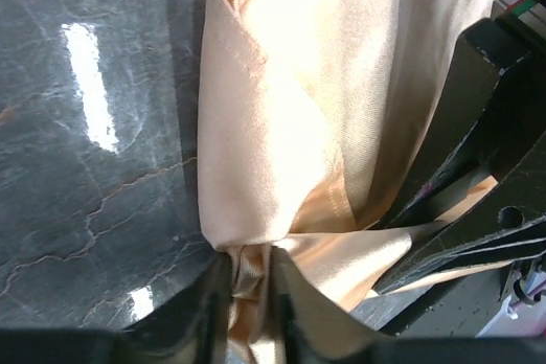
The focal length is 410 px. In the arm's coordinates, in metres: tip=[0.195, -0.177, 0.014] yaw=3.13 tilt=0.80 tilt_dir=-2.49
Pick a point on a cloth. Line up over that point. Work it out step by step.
Cloth: at (328, 48)
Where the gripper would land: (250, 259)
Error right in the picture ≈ 0.043 m
Error up in the picture ≈ 0.070 m
Picture right, in the arm's axes = (cos(yaw), sin(yaw)) = (cos(3.13), sin(3.13)) = (-1.000, 0.012)
Picture up, in the arm's axes = (-sin(yaw), cos(yaw)) = (-0.012, -1.000)
Move = error right × picture right + error up × picture up = 0.043 × (-1.000, 0.012) + 0.070 × (-0.012, -1.000) = (-0.044, -0.069) m
Target = tip + move = (0.195, -0.177) + (-0.044, -0.069) = (0.151, -0.246) m
Distance to move = √((-0.044)² + (-0.069)²) = 0.082 m
Lined up before the move (within 0.02 m)? 0.082 ≥ 0.02, so no
